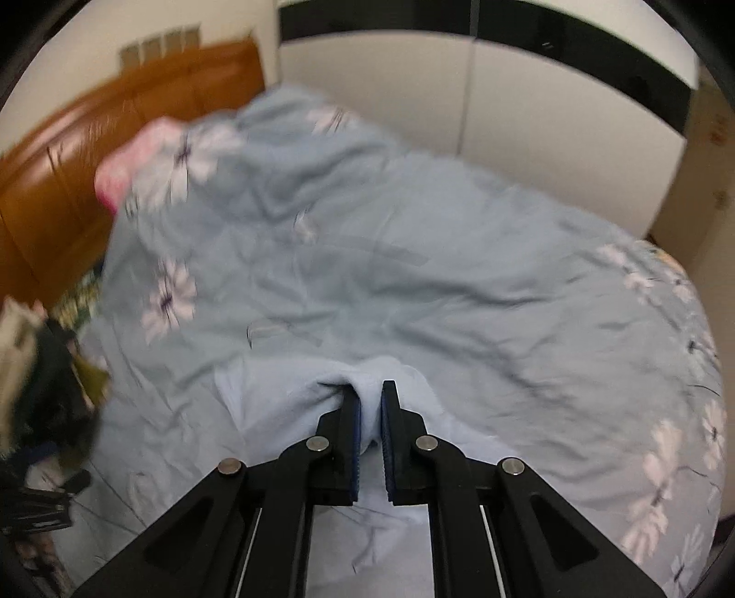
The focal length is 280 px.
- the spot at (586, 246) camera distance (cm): 41.9
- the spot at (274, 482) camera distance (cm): 5.9
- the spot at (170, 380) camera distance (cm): 36.6
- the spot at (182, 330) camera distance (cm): 40.3
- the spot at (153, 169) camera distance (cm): 39.5
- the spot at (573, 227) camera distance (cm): 45.0
